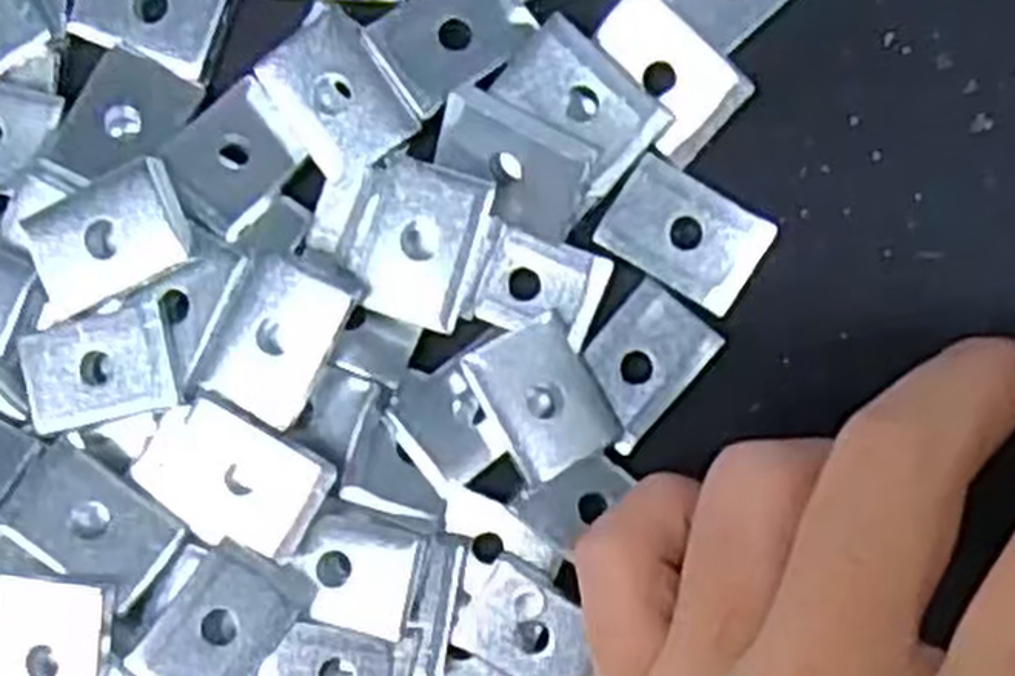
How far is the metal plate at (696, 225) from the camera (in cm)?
21.4
